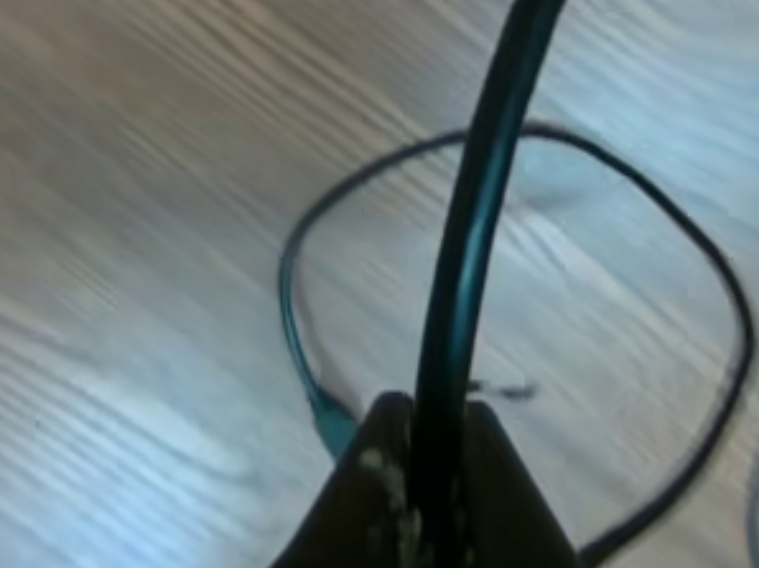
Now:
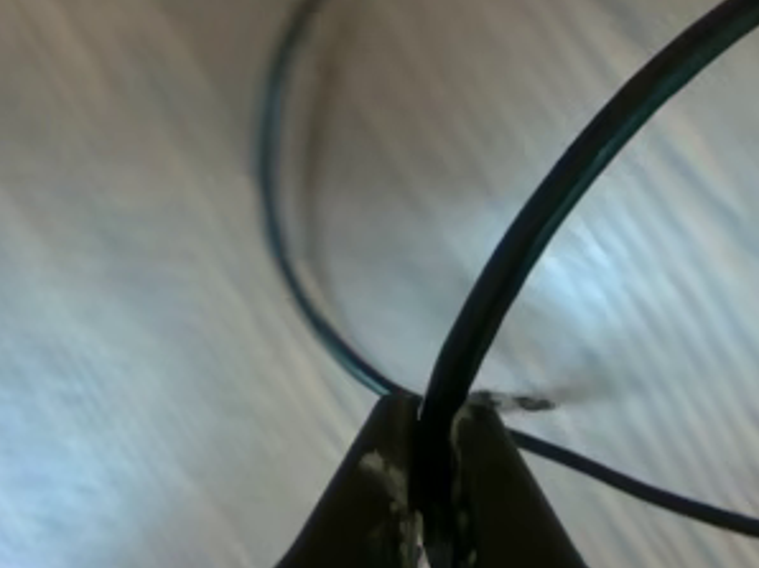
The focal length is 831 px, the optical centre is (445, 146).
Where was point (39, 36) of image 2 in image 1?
out of view
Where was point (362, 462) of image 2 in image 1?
on the gripper
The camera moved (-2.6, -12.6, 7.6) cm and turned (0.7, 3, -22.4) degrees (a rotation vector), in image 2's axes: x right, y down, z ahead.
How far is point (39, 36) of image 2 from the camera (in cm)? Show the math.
Same point in image 1: out of view, so can't triangulate
Depth ≈ 24.1 cm
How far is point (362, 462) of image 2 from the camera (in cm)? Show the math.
Same point in image 1: it moves with the camera, so can't triangulate
Depth ≈ 7.4 cm
